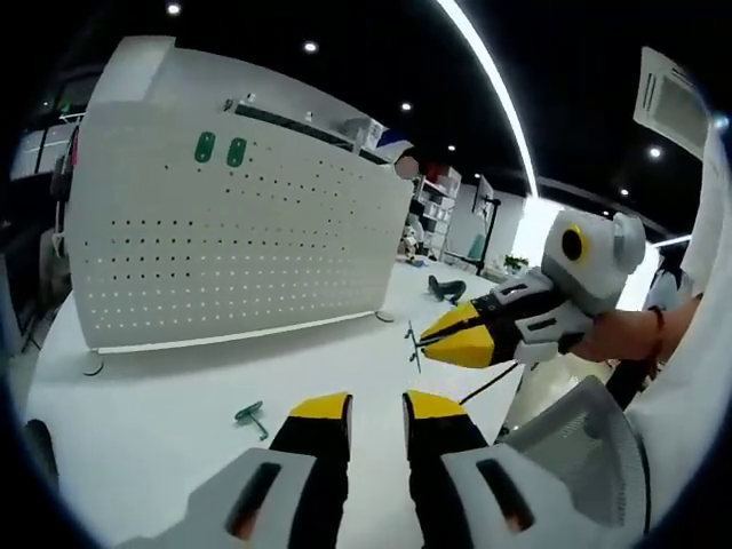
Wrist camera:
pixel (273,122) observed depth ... 1.975 metres
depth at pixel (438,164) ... 4.660 metres
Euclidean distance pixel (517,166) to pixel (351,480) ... 5.317 metres
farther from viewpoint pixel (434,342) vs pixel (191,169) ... pixel (191,169)
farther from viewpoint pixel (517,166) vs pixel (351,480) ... pixel (517,166)
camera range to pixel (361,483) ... 0.195 metres
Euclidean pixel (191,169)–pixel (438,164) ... 5.289 metres
